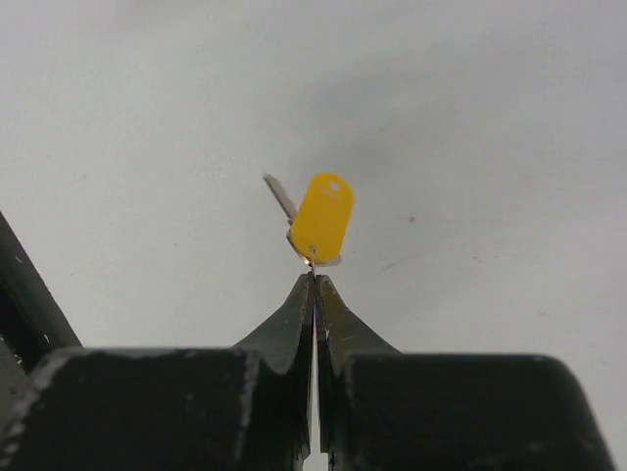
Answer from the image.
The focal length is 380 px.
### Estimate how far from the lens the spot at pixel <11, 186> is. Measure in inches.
9.2 in.

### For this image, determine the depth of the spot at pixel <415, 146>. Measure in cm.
25.2 cm.

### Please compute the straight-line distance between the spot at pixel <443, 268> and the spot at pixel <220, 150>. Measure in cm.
17.4 cm.

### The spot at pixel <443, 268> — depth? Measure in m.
0.278 m.

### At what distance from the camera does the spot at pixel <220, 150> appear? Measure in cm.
24.0 cm.

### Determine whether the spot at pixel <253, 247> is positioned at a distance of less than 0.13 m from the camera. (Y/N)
N.

